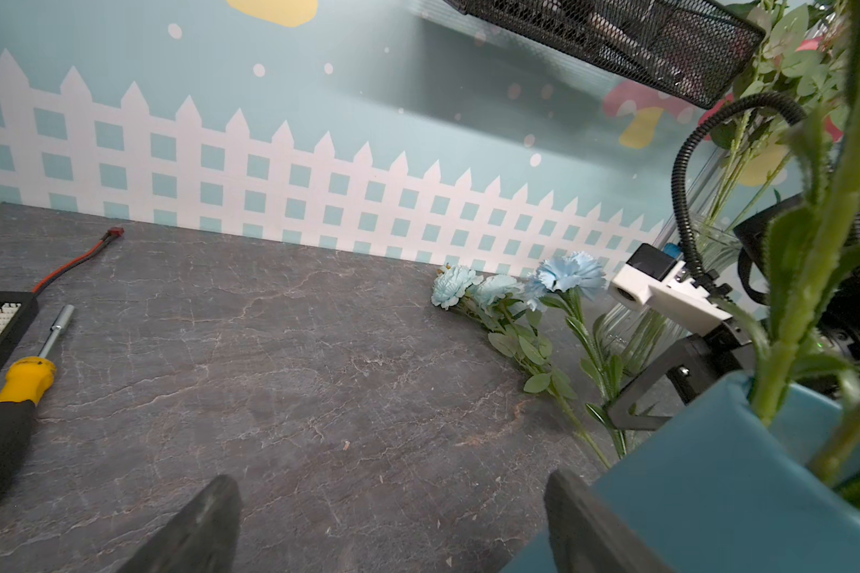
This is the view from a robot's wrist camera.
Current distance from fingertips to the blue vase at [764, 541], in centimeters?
The blue vase at [764, 541] sits 11.6 cm from the gripper's fingertips.
